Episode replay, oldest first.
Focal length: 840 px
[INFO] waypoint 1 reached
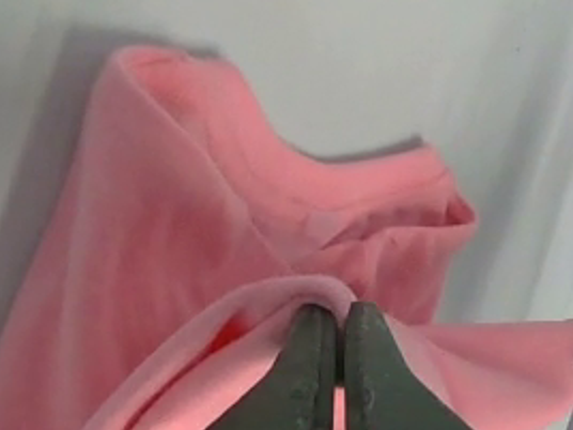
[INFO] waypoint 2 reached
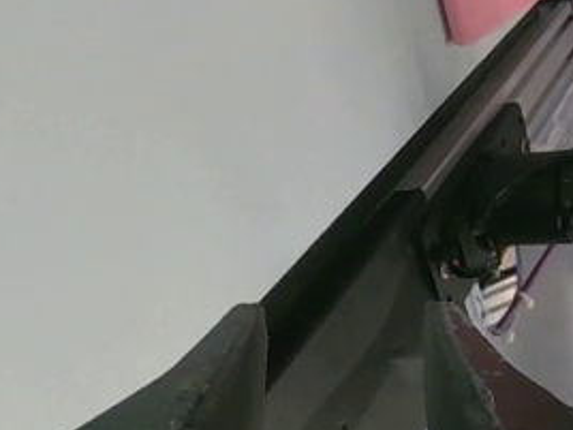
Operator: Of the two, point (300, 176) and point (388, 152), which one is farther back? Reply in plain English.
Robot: The more distant is point (388, 152).
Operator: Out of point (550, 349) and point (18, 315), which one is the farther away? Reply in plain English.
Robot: Point (550, 349), by depth.
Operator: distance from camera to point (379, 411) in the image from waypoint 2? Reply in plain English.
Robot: I'd estimate 454 mm.
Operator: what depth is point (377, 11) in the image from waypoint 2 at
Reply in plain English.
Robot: Roughly 476 mm.
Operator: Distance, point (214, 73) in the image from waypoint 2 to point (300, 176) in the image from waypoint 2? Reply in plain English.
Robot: About 76 mm.
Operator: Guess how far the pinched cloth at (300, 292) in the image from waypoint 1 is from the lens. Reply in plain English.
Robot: Around 156 mm.
